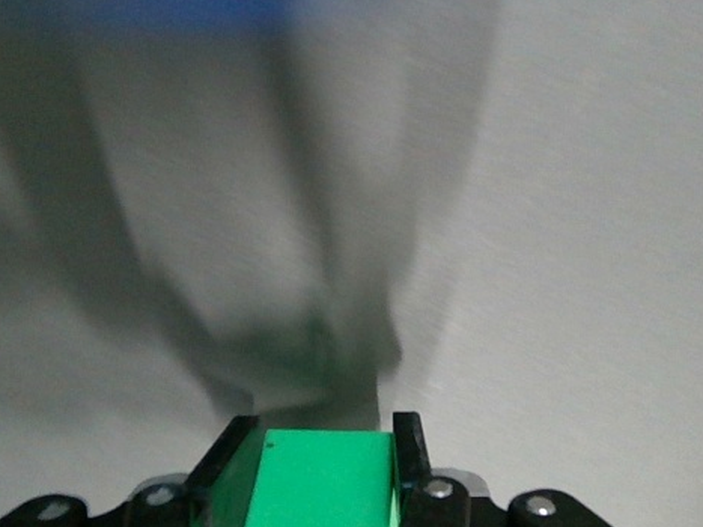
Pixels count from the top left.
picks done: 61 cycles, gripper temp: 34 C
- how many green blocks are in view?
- just one
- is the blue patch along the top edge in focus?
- no, it's blurry
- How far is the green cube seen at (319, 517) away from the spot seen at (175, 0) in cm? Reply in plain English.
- ~10.5 cm
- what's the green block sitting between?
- It's between the black gripper fingers.
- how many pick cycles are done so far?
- 61 cycles
